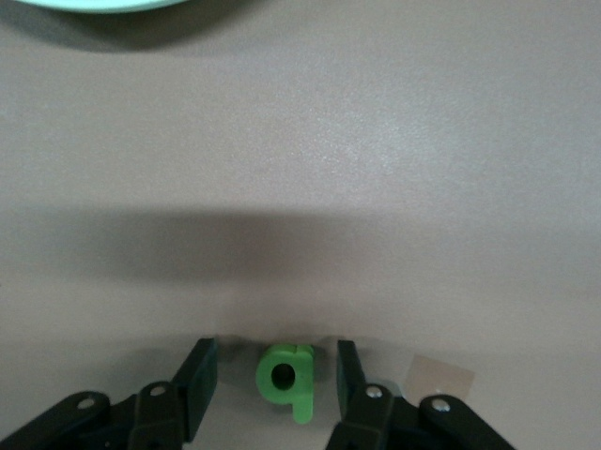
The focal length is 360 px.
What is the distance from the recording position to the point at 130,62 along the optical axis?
0.150m

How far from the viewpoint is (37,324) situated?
15.9 cm

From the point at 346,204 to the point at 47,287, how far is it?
0.443 ft

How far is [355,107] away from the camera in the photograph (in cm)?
15.3

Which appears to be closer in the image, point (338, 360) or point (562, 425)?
point (338, 360)

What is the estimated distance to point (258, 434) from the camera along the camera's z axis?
0.543 feet

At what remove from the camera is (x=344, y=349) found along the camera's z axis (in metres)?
0.146

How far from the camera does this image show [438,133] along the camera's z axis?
15.5 centimetres

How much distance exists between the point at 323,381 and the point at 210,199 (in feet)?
0.313

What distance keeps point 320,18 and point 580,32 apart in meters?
0.110

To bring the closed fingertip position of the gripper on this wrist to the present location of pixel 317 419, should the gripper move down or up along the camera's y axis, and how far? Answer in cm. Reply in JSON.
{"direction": "down", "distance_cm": 2.9}

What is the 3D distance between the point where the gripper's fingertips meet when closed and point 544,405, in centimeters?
12.5

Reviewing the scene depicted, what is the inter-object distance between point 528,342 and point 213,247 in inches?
5.83

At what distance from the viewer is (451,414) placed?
0.101 m

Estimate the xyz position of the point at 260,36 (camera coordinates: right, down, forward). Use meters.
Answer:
(-0.018, -0.079, 0.150)

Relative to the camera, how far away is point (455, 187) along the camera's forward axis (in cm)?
15.7

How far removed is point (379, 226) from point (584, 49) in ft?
0.376

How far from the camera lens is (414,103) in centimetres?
15.4

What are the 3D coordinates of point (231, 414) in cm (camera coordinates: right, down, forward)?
(-3.2, 8.6, 16.4)

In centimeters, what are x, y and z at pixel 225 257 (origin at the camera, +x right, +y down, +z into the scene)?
(-3.3, 1.3, 15.8)

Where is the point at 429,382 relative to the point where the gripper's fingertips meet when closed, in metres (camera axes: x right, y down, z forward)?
(0.069, 0.012, 0.001)

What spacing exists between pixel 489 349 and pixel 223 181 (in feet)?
0.462

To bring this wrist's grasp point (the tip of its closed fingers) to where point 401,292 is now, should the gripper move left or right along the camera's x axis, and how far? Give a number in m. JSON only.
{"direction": "right", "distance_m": 0.054}
